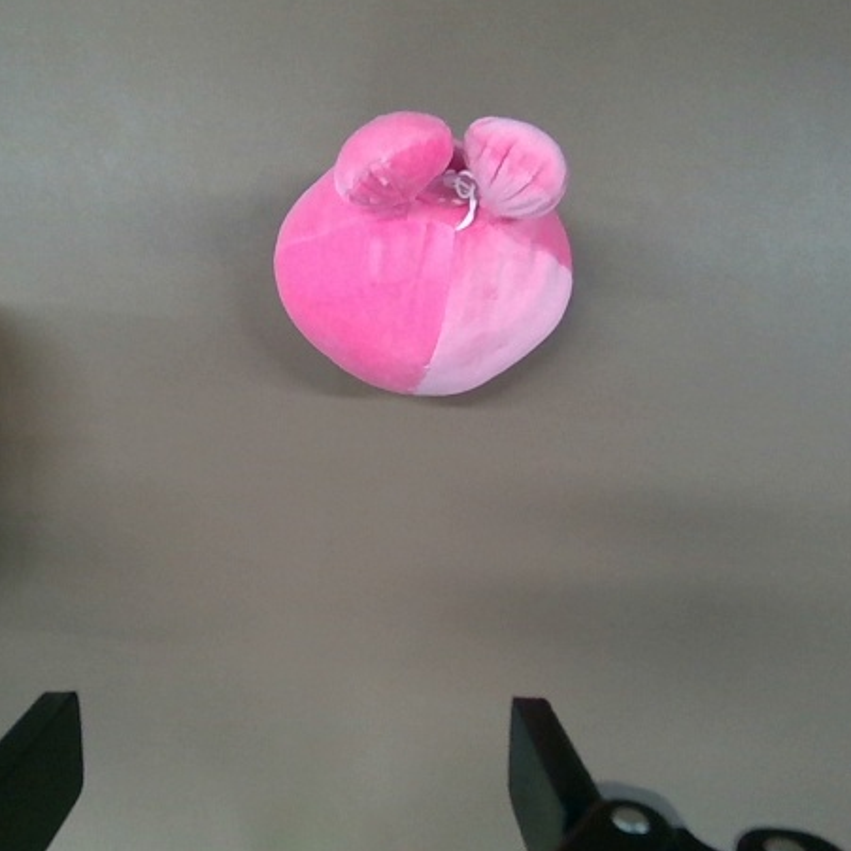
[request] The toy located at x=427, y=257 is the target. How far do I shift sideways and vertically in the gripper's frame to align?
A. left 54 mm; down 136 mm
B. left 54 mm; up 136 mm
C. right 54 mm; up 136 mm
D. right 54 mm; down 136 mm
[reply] C
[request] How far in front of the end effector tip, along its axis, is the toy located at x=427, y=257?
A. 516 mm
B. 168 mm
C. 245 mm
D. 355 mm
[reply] C
